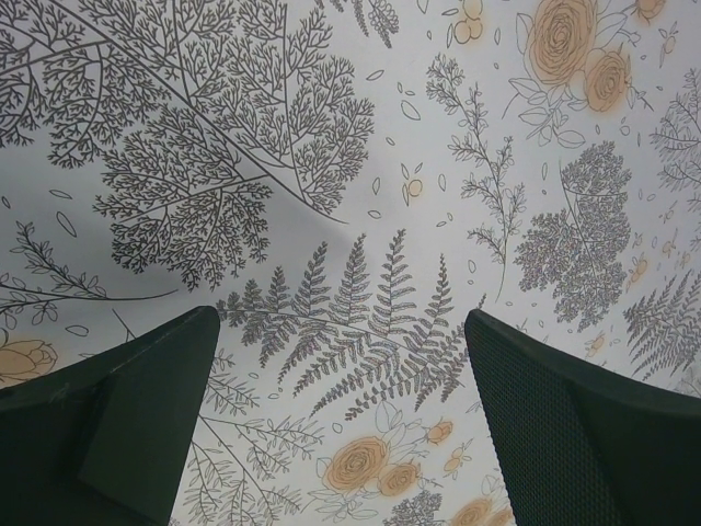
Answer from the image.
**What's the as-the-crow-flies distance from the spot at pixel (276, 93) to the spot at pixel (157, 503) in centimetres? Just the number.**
13

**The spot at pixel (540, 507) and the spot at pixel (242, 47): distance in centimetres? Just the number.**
15

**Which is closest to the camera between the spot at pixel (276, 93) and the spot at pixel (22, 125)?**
spot at pixel (22, 125)

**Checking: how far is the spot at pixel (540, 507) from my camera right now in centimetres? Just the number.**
9

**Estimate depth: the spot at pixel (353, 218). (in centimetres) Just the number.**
18

